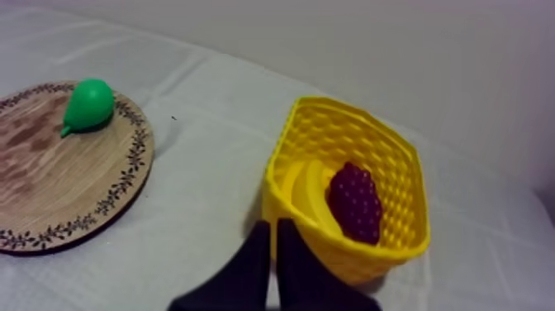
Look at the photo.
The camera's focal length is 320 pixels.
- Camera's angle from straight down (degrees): 50°
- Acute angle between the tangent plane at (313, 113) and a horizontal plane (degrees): 87°
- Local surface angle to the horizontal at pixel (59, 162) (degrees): 1°
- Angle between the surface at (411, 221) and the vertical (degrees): 14°
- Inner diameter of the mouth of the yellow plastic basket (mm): 217 mm
